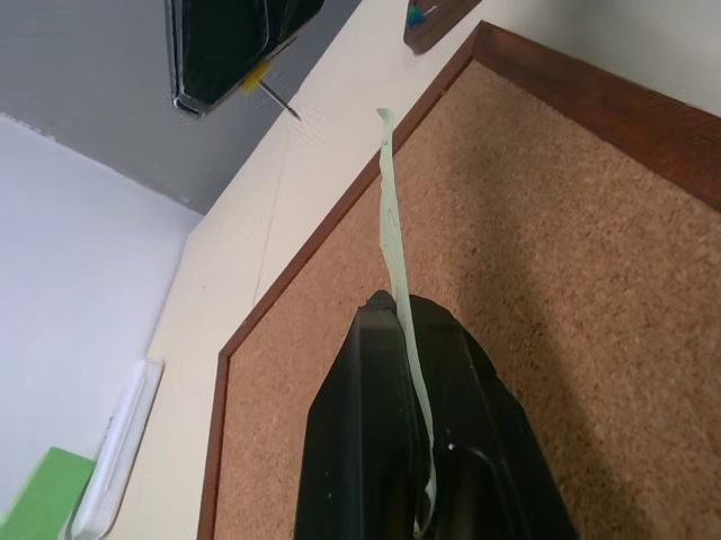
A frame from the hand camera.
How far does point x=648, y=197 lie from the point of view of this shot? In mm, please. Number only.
118
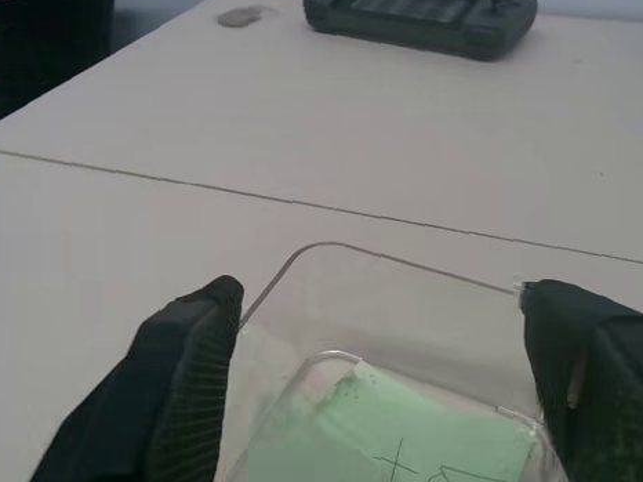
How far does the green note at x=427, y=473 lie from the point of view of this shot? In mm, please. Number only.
164
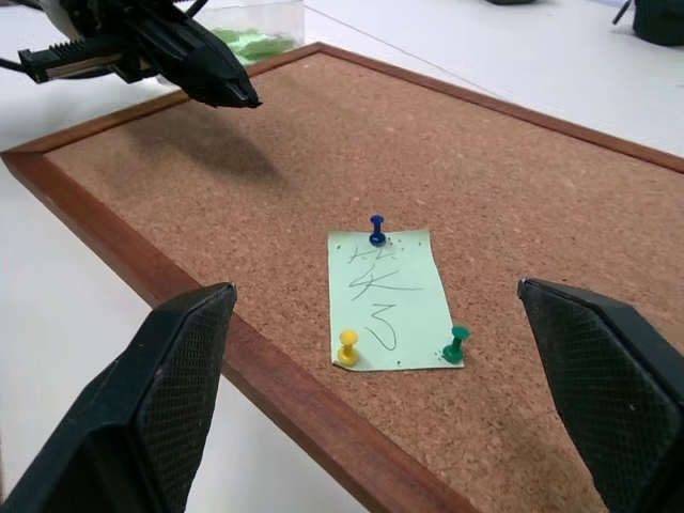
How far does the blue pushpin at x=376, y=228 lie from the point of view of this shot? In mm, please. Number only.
205
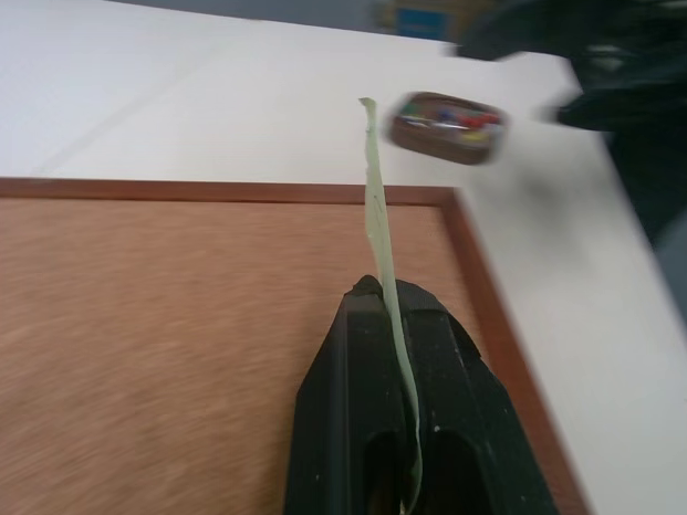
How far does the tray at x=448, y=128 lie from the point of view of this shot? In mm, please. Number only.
334
